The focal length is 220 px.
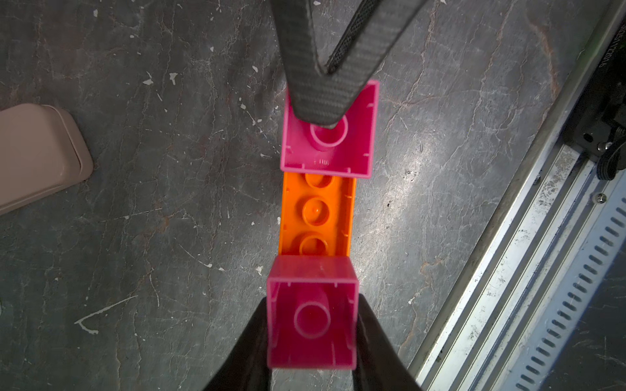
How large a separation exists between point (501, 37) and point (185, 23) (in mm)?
314

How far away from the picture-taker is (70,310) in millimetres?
221

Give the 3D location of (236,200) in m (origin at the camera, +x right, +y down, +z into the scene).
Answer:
(-0.075, 0.012, 0.220)

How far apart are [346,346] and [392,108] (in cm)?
20.5

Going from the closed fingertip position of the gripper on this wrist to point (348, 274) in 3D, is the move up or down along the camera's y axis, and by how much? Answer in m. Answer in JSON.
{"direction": "up", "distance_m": 0.023}

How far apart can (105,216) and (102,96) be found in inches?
4.30

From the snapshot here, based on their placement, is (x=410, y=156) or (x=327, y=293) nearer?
(x=327, y=293)

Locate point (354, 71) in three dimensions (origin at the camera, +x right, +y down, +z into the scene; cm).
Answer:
(1.2, -3.1, 6.4)

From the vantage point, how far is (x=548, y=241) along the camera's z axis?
0.765 feet

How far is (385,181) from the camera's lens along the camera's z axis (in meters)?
0.224

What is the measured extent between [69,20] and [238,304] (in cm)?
30.3

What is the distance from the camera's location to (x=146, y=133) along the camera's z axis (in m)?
0.214

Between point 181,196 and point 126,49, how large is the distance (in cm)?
14.0

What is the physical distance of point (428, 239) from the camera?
9.01 inches

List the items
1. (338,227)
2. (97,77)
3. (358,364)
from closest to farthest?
(358,364)
(338,227)
(97,77)

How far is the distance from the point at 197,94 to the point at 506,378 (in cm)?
42.8

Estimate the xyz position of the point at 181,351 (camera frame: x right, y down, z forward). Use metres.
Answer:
(-0.135, 0.159, 0.227)

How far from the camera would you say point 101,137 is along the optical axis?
0.212 m

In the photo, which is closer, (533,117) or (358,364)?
(358,364)

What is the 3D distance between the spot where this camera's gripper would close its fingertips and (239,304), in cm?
16.3

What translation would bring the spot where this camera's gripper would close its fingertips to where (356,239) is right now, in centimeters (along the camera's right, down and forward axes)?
(4.5, 0.0, 13.1)

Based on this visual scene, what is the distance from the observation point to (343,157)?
83 millimetres

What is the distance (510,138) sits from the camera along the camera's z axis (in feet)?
0.742

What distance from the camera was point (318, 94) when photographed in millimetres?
68

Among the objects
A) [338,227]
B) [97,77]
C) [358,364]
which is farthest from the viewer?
[97,77]

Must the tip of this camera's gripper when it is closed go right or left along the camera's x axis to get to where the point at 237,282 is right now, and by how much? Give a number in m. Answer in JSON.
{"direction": "left", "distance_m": 0.076}

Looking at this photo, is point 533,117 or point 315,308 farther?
point 533,117
